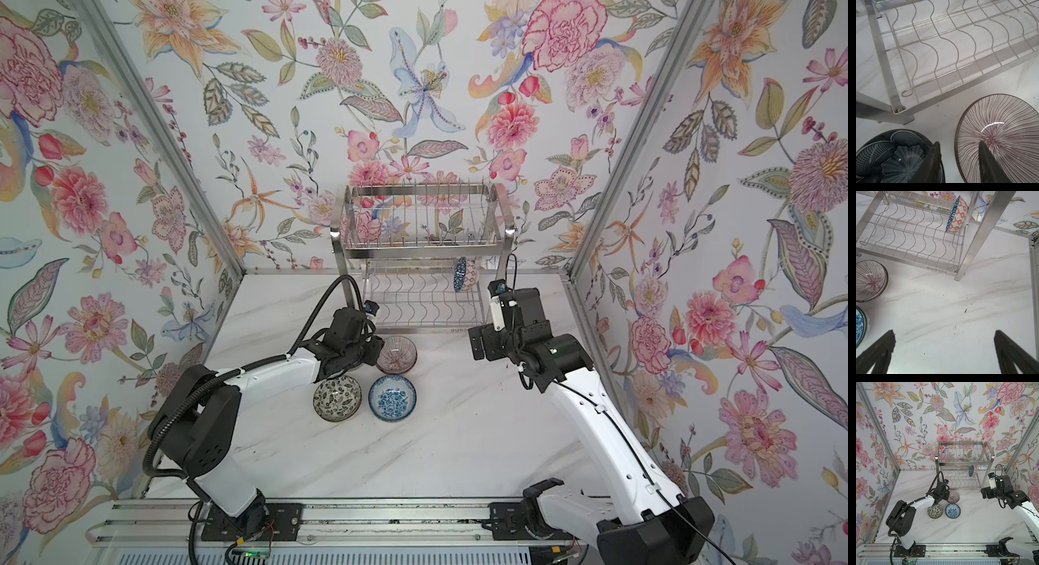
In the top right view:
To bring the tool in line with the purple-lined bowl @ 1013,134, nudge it right.
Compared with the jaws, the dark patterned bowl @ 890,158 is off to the left.
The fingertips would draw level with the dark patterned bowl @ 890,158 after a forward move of 0.031 m.
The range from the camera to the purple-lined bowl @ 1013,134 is 0.163 m.
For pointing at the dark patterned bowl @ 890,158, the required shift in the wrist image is down.
